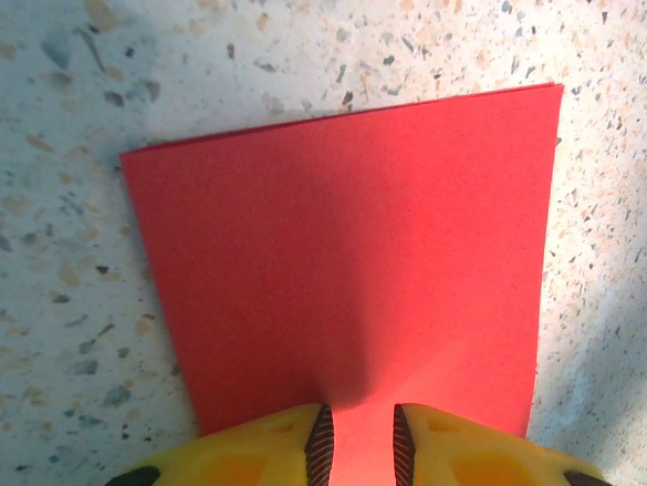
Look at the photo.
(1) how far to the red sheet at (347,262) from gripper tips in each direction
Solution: left: 0.3cm, then up: 3.6cm, then forward: 0.6cm
